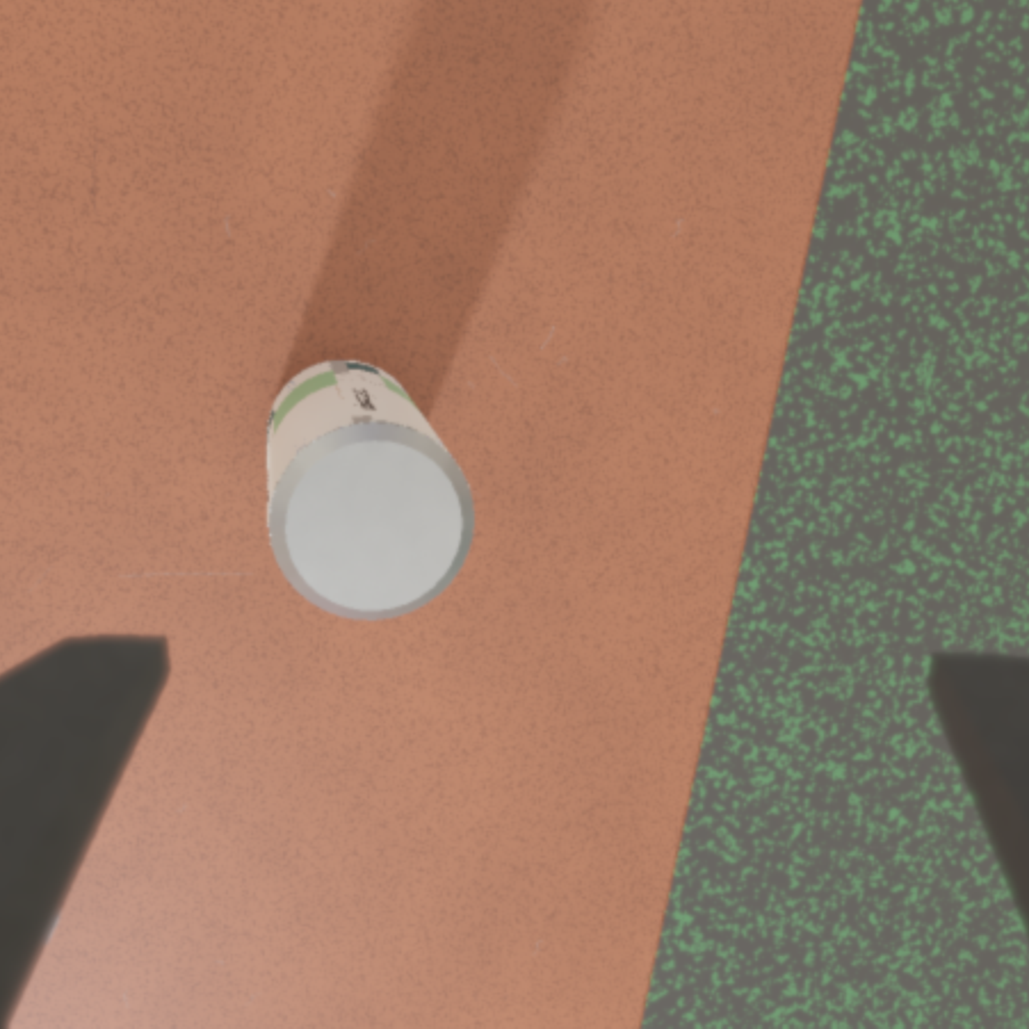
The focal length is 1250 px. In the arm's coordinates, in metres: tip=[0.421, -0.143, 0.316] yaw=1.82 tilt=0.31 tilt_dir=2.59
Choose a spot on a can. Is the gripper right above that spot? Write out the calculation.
Can: pixel (363, 493)
Spot straight below the gripper: (329, 302)
Error right in the picture ≈ 0.001 m
Error up in the picture ≈ -0.037 m
Picture right, in the arm's axes = (cos(yaw), sin(yaw)) = (cos(1.82), sin(1.82)) = (-0.247, 0.969)
Picture up, in the arm's axes = (-sin(yaw), cos(yaw)) = (-0.969, -0.247)
Move = error right × picture right + error up × picture up = 0.001 × (-0.247, 0.969) + (-0.037) × (-0.969, -0.247) = (0.036, 0.010) m
Goal = tip + move = (0.421, -0.143) + (0.036, 0.010) = (0.457, -0.133) m
Length of the move = √(0.036² + 0.010²) = 0.037 m
Lined up (within 0.02 m)? 0.037 ≥ 0.02, so no
